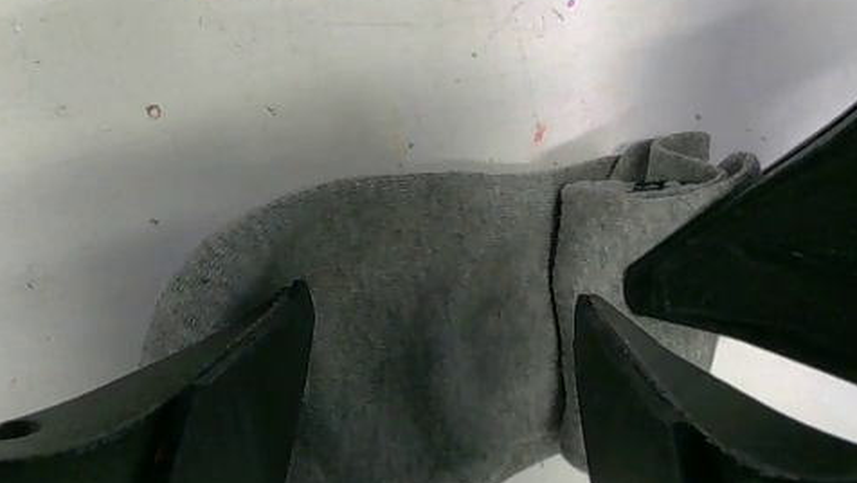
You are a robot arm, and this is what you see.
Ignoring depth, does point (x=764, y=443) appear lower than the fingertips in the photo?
yes

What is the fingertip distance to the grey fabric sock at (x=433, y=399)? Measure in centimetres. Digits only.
4.2

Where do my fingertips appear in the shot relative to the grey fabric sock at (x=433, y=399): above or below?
above

